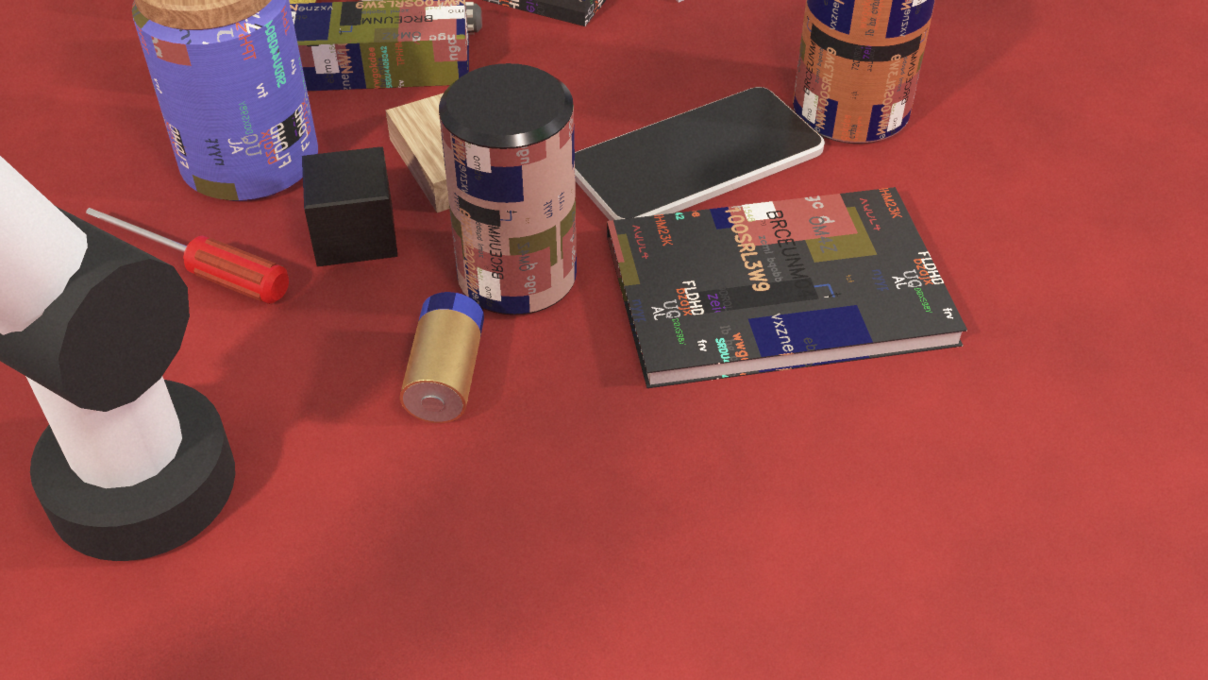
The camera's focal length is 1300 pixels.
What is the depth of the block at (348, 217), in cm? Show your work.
Real size ≈ 6.1 cm
Edge pixels: (341, 151), (354, 261)
Size in pixels = √((354 − 341)² + (261 − 151)²) = 111 px
Distance from the camera = focal length × real size / size in pixels = 1300 × 6.1 / 111 = 71.4 cm
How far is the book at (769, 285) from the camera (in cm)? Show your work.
Real size ≈ 17.3 cm
Edge pixels: (624, 305), (933, 263)
Size in pixels = √((933 − 624)² + (305 − 263)²) = 312 px
Distance from the camera = focal length × real size / size in pixels = 1300 × 17.3 / 312 = 72.1 cm
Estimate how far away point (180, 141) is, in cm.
74.0
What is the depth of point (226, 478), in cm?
61.2
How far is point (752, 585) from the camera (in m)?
0.59
